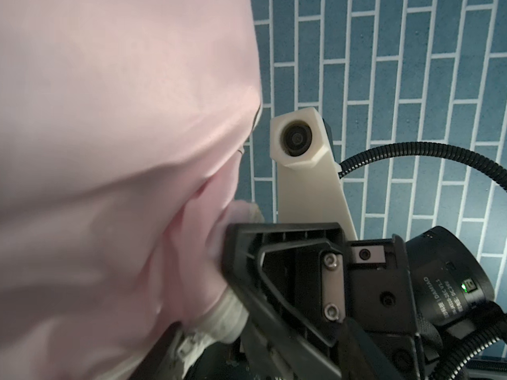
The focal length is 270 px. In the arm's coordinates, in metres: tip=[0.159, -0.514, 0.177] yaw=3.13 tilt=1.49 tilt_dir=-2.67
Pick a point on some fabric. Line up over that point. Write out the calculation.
Fabric: pixel (75, 83)
Where the gripper would land: (245, 310)
Error right in the picture ≈ -0.051 m
Error up in the picture ≈ 0.063 m
Picture right, in the arm's axes = (cos(yaw), sin(yaw)) = (cos(3.13), sin(3.13)) = (-1.000, 0.012)
Picture up, in the arm's axes = (-sin(yaw), cos(yaw)) = (-0.012, -1.000)
Move = error right × picture right + error up × picture up = -0.051 × (-1.000, 0.012) + 0.063 × (-0.012, -1.000) = (0.050, -0.064) m
Target = tip + move = (0.159, -0.514) + (0.050, -0.064) = (0.209, -0.578) m
Distance to move = √(0.050² + (-0.064)²) = 0.081 m
Already lined up (within 0.02 m)? 0.081 ≥ 0.02, so no
